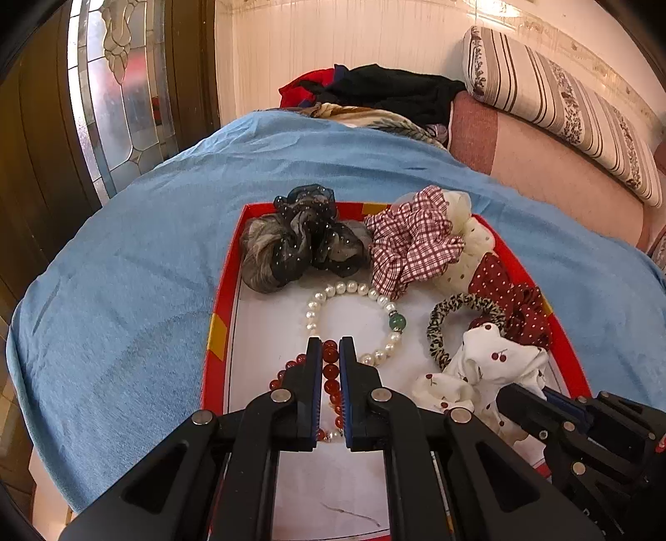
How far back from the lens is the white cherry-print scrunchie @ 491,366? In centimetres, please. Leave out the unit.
10.7
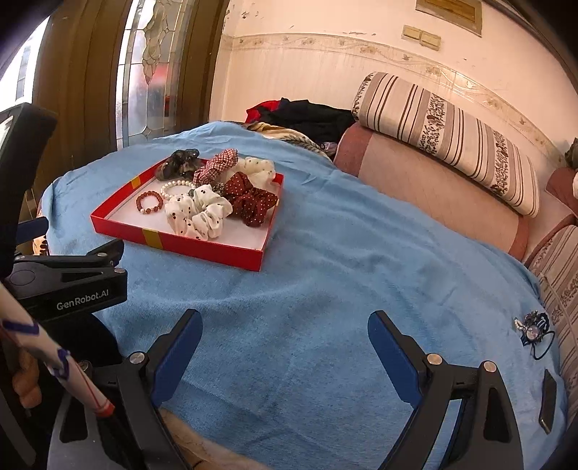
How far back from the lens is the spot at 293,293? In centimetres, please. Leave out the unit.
24.0
